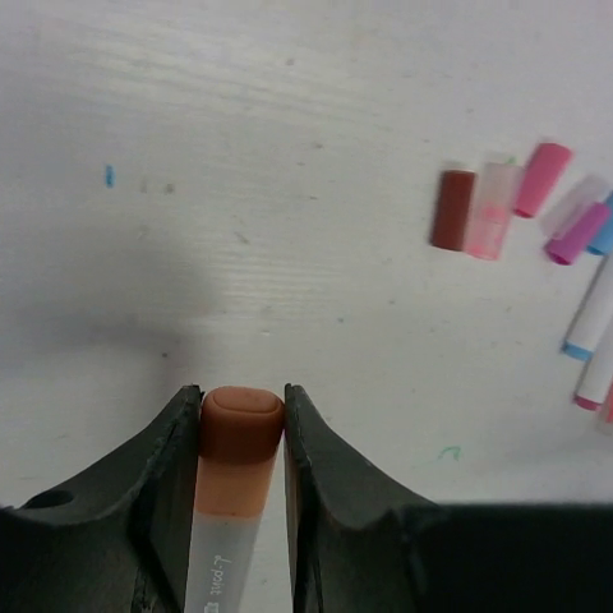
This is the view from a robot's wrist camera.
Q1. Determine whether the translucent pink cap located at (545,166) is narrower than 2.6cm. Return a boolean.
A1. true

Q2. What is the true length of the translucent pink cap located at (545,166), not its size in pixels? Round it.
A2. approximately 3cm

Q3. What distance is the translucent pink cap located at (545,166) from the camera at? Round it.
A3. approximately 20cm

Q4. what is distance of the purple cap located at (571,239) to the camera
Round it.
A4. approximately 22cm

